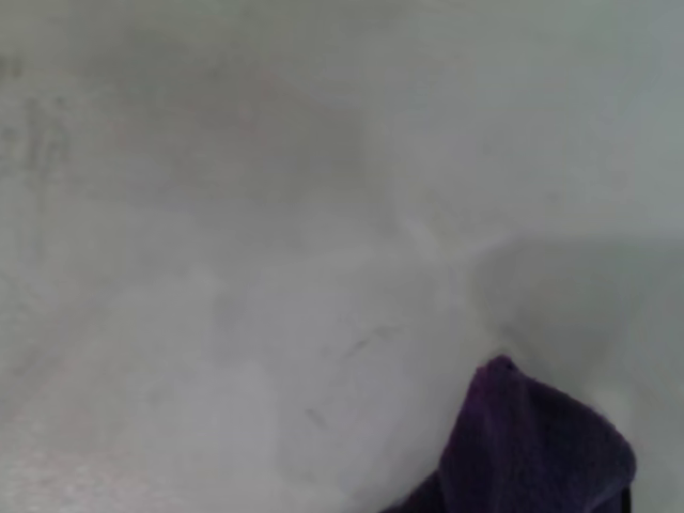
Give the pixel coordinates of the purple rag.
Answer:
(533, 449)

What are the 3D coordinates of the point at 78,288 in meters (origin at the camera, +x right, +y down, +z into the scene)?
(-0.096, 0.011, 0.232)

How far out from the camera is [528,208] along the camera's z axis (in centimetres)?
24.8

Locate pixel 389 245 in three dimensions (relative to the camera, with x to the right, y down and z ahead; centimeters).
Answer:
(1.5, -0.5, 24.1)

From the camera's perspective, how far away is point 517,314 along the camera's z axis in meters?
0.240

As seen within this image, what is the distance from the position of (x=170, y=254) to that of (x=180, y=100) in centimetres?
6.1

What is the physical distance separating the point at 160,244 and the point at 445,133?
0.116 meters

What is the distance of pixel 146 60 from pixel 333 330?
12.7cm

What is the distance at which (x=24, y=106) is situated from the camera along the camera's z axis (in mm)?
245

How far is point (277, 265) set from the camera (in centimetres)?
23.9

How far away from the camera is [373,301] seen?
23.8 cm

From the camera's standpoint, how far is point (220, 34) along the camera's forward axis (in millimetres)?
257

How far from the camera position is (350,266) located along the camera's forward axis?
0.239 metres

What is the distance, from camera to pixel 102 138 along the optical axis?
245 mm

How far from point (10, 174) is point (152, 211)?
5.3 centimetres
